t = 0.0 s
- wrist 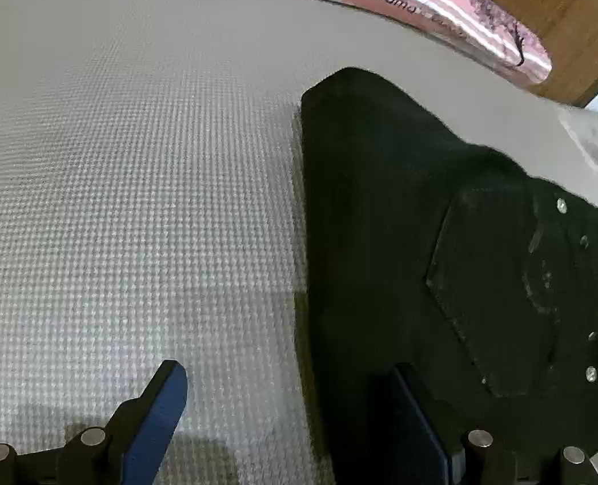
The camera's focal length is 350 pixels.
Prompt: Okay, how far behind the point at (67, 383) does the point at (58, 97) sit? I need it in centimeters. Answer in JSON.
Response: {"result_cm": 6.0}

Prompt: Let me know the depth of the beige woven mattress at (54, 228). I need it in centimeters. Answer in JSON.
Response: {"result_cm": 13.5}

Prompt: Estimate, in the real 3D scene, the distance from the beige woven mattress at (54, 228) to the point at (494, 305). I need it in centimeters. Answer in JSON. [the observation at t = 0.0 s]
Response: {"result_cm": 21.4}

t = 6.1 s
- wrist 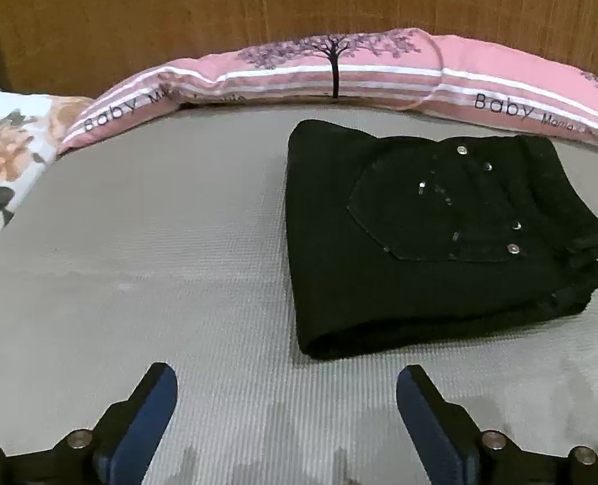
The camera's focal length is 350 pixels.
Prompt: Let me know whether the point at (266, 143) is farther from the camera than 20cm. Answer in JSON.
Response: {"result": true}

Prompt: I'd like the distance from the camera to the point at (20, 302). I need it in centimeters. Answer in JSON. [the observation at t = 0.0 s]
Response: {"result_cm": 11.5}

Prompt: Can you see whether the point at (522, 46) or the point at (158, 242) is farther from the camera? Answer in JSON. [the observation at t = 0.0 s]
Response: {"result": "point at (522, 46)"}

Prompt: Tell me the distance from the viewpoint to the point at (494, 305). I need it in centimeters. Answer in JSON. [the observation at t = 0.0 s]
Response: {"result_cm": 15.5}

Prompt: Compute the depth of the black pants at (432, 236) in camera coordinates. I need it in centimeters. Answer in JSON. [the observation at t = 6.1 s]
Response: {"result_cm": 25.4}

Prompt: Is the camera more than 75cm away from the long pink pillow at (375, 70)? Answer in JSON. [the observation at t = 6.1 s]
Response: {"result": false}

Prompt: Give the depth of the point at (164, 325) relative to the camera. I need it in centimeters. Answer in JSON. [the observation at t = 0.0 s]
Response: {"result_cm": 13.5}

